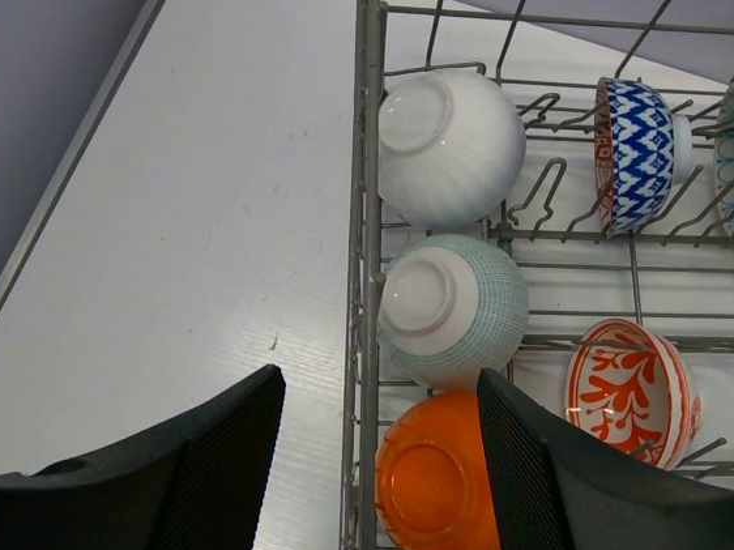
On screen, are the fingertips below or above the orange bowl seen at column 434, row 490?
above

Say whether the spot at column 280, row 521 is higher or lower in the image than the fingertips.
lower

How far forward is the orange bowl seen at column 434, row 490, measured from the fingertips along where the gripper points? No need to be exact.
around 0.03 meters

